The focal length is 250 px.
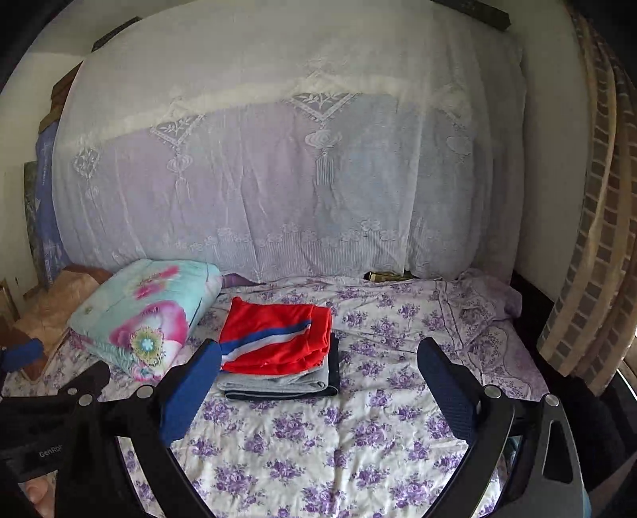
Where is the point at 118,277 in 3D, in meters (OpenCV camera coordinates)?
(-0.708, 0.021, 0.643)

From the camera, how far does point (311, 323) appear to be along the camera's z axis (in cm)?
47.3

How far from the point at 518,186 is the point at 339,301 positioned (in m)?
0.703

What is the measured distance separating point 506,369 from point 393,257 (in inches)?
18.55

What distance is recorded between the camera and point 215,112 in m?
0.559

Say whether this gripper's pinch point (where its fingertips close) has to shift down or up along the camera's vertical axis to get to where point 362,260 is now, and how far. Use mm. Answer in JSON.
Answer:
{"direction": "up", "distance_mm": 68}

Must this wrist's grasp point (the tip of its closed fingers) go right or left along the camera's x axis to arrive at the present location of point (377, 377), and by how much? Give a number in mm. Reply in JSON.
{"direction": "right", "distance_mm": 134}

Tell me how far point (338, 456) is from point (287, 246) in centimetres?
56.9

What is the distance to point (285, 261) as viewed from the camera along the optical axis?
2.446 feet

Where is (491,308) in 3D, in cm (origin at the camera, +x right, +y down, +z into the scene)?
(50.9, 10.8, 59.2)

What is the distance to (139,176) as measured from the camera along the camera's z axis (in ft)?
2.009

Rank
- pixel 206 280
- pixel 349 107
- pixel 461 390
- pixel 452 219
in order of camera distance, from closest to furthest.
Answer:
pixel 461 390 < pixel 349 107 < pixel 452 219 < pixel 206 280

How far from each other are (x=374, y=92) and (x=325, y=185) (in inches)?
12.08

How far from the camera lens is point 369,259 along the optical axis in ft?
2.245

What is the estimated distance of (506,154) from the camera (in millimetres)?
553

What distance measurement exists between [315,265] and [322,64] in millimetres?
599

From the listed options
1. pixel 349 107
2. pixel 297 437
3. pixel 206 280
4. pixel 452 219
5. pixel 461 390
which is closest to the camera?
pixel 461 390

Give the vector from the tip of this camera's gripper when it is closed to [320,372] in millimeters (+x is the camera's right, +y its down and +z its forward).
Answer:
(0, 171, 348)

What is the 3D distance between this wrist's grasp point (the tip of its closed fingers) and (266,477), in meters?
0.378

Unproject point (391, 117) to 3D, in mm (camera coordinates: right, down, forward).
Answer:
(191, -412, 543)

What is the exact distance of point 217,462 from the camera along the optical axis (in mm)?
319

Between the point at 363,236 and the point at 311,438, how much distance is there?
510 millimetres

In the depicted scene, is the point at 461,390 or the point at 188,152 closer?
the point at 461,390

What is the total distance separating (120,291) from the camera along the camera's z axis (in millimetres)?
578

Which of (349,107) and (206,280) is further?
(206,280)

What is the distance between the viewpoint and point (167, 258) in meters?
0.764

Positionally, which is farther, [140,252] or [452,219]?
[140,252]
